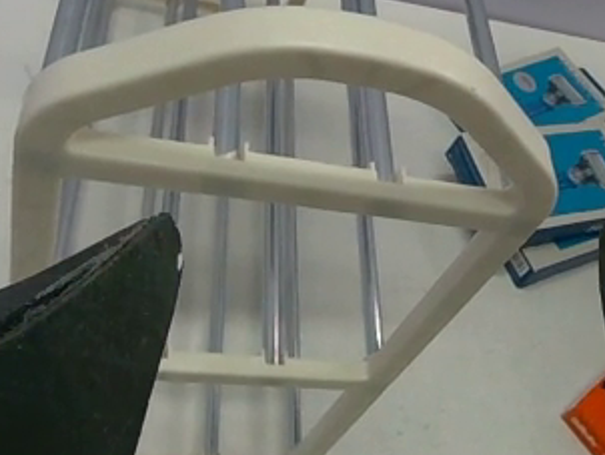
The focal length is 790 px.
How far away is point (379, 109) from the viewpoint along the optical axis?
0.992 ft

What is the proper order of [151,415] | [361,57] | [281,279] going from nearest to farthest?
1. [361,57]
2. [151,415]
3. [281,279]

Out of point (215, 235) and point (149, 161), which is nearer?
point (149, 161)

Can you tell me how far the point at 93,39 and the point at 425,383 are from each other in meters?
0.446

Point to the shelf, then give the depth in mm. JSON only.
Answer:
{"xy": [283, 53], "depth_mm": 217}

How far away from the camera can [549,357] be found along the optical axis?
2.292 ft

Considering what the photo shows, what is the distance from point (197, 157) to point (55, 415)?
164mm

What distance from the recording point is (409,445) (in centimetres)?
62.0

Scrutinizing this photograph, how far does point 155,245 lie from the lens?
14.1 cm

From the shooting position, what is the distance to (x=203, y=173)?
10.43 inches

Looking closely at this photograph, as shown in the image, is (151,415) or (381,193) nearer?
(381,193)

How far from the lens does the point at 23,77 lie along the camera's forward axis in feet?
2.307

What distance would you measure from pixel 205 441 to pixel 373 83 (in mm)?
409

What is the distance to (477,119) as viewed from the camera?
24.0 cm

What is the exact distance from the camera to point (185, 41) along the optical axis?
0.738 ft

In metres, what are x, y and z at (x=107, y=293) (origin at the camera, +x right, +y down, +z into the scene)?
(-0.028, 0.009, 0.121)

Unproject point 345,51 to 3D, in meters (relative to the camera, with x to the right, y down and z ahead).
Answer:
(0.012, -0.049, 0.217)

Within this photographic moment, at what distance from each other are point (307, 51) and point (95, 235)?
0.459 metres
